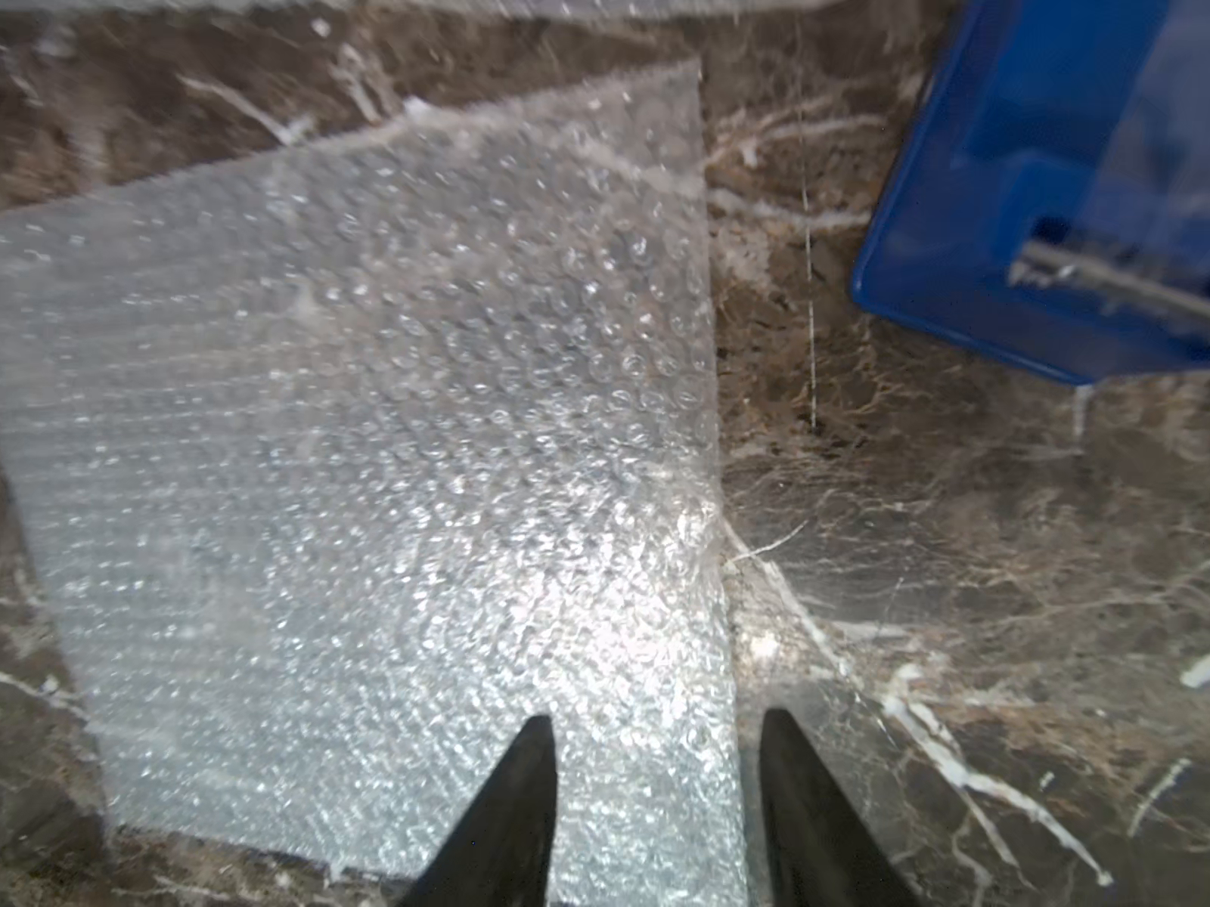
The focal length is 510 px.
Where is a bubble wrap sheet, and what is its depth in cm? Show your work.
Location: (344, 369)
Endpoints: (314, 145), (356, 865)
Size in the image = sqrt((356 - 314)^2 + (865 - 145)^2) = 721 px
True size: about 26.4 cm
Distance = focal length * true size / size in the image = 510 * 26.4 / 721 = 18.7 cm
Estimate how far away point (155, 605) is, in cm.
21.5
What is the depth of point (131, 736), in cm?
23.6
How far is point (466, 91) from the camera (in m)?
0.15
